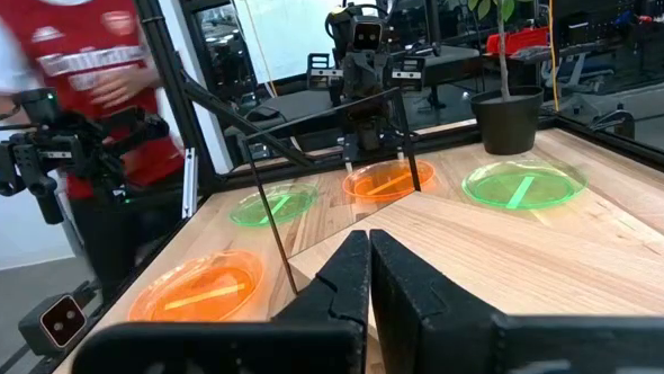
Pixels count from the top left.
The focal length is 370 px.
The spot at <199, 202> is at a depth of 78.2 centimeters.
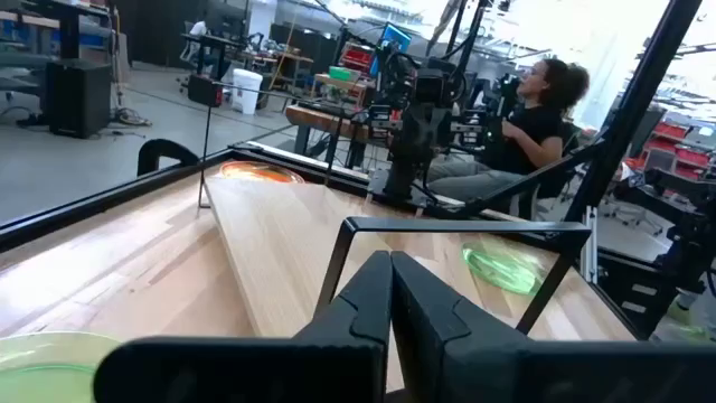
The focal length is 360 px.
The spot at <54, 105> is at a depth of 270.4 centimeters.
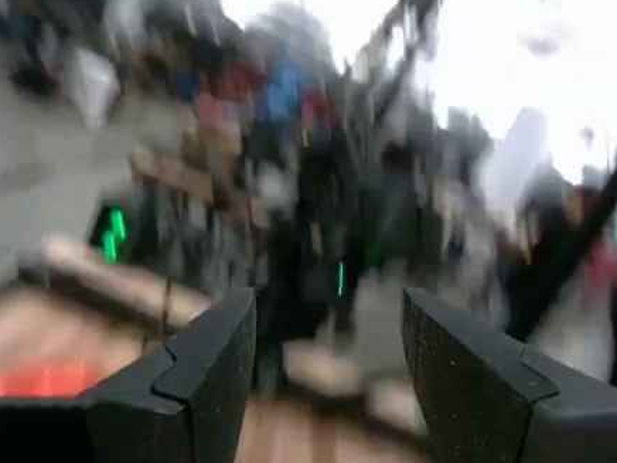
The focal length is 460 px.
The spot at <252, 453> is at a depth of 60.3 centimeters.
